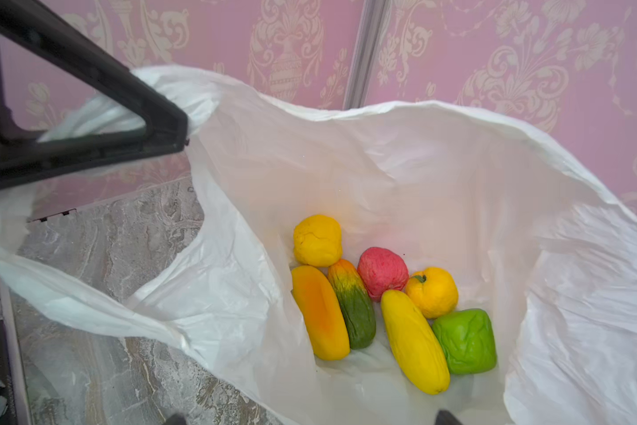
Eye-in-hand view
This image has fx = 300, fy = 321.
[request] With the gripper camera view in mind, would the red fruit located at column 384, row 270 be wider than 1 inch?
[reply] yes
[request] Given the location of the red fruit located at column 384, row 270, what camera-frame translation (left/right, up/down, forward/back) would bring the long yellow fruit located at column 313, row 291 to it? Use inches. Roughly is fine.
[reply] right by 4 inches; up by 1 inch; forward by 1 inch
